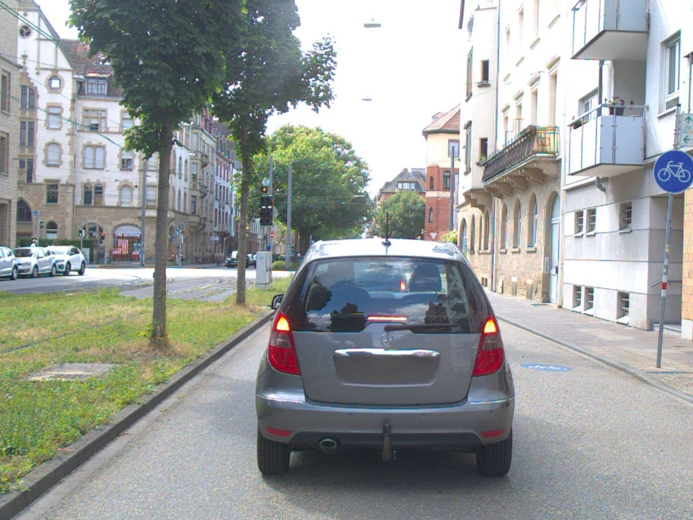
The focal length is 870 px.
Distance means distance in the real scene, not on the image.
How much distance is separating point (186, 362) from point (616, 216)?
44.2 ft

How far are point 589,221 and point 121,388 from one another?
58.4 ft

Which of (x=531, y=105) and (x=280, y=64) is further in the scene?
(x=531, y=105)

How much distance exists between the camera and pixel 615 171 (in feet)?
67.3

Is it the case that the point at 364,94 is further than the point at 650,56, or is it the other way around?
the point at 364,94

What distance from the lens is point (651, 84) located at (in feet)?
61.7

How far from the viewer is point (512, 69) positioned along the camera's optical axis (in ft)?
119

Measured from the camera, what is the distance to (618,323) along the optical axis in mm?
20284

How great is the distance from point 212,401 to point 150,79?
440cm

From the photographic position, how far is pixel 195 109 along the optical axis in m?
12.2

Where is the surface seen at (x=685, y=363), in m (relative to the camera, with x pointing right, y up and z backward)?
(5.02, -1.46, -12.58)

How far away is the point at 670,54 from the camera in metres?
18.2

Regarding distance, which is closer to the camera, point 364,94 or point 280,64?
point 280,64

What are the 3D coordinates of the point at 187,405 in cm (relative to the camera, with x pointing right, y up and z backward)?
(-158, -137, -868)

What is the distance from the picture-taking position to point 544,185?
29.5 metres

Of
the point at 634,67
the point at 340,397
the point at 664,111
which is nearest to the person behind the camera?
the point at 340,397

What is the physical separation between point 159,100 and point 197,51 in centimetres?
78

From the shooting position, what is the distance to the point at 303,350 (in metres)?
5.57

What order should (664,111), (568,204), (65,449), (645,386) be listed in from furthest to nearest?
(568,204)
(664,111)
(645,386)
(65,449)

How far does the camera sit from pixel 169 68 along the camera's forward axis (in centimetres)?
1125

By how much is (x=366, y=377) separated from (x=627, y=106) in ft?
59.5

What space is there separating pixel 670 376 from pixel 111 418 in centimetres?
759

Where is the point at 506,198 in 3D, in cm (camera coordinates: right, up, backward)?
(689, 251, -3695)
